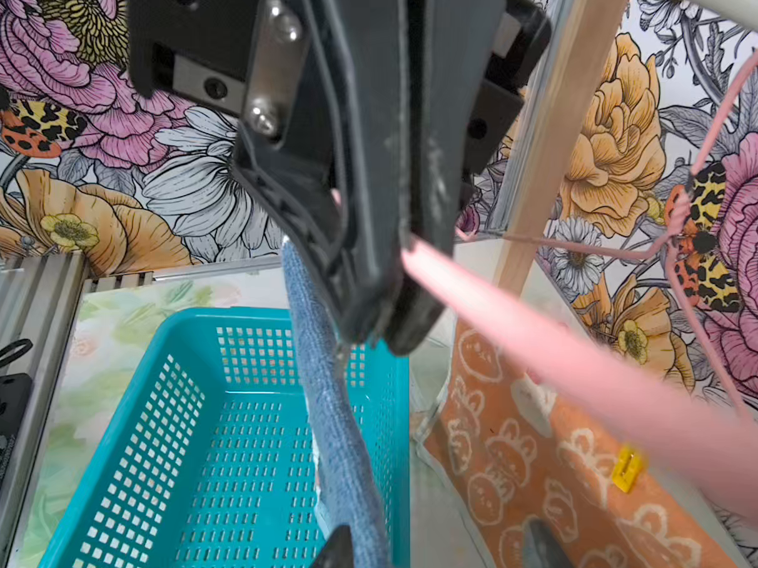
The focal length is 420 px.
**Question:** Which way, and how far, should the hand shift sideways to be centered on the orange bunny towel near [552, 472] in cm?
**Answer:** 9.1 right

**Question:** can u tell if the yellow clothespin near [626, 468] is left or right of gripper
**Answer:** right

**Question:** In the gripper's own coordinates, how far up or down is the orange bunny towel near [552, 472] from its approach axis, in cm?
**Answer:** 18.5 down

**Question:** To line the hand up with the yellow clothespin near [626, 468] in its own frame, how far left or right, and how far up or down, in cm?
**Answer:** 11.4 right; 11.6 down

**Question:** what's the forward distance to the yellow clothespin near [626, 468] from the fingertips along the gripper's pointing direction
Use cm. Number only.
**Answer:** 12.8

